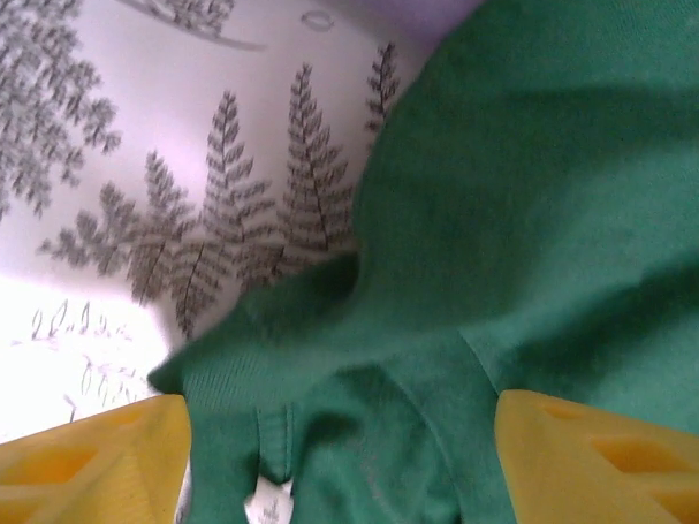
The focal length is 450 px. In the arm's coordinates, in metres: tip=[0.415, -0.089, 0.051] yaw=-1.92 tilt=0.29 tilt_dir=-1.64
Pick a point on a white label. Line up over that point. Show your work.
White label: pixel (270, 506)
Spot straight below the gripper: (329, 380)
Gap right in the picture ≈ -0.016 m
Gap up in the picture ≈ -0.056 m
Picture right, in the arm's axes = (cos(yaw), sin(yaw)) = (cos(-1.92), sin(-1.92)) = (-0.342, -0.940)
Picture up, in the arm's axes = (-sin(yaw), cos(yaw)) = (0.940, -0.342)
Move = gap right × picture right + gap up × picture up = -0.016 × (-0.342, -0.940) + (-0.056) × (0.940, -0.342) = (-0.047, 0.034) m
New position = tip + move = (0.415, -0.089) + (-0.047, 0.034) = (0.368, -0.055) m
Length of the move = √((-0.047)² + 0.034²) = 0.058 m
Lined up before the move (within 0.02 m)? 0.058 ≥ 0.02, so no
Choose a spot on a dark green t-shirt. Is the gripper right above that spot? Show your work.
Dark green t-shirt: pixel (526, 213)
Spot straight below the gripper: (329, 380)
Gap right in the picture ≈ 0.043 m
Gap up in the picture ≈ 0.037 m
Picture right, in the arm's axes = (cos(yaw), sin(yaw)) = (cos(-1.92), sin(-1.92)) = (-0.342, -0.940)
Picture up, in the arm's axes = (-sin(yaw), cos(yaw)) = (0.940, -0.342)
Move = gap right × picture right + gap up × picture up = 0.043 × (-0.342, -0.940) + 0.037 × (0.940, -0.342) = (0.020, -0.053) m
New position = tip + move = (0.415, -0.089) + (0.020, -0.053) = (0.435, -0.142) m
Length of the move = √(0.020² + (-0.053)²) = 0.057 m
Lined up (within 0.02 m)? 0.057 ≥ 0.02, so no
